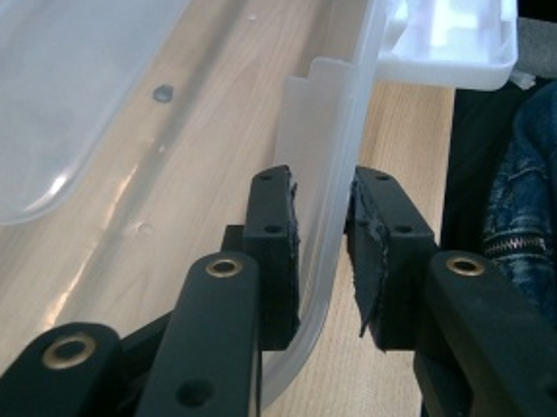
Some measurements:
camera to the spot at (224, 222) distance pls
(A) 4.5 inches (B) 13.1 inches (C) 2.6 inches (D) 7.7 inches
D
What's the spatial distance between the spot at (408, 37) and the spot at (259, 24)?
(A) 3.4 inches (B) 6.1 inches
B
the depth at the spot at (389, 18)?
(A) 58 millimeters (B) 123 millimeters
B
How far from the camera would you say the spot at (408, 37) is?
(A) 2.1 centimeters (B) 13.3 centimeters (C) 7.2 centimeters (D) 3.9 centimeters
B
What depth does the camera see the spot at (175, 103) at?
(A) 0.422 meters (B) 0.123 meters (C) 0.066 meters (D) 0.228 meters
D
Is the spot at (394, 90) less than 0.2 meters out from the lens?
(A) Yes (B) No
B
